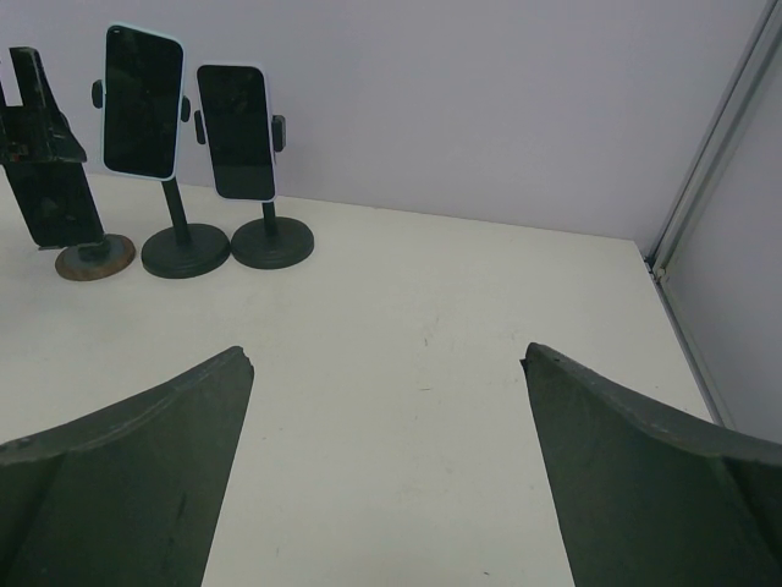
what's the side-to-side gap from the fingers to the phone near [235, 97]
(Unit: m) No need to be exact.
0.16m to the left, approximately.
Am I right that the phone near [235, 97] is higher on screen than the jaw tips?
Yes.
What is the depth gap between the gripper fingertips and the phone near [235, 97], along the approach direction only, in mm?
391mm ahead.
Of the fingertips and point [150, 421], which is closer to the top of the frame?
The fingertips are closer to the top edge than point [150, 421].
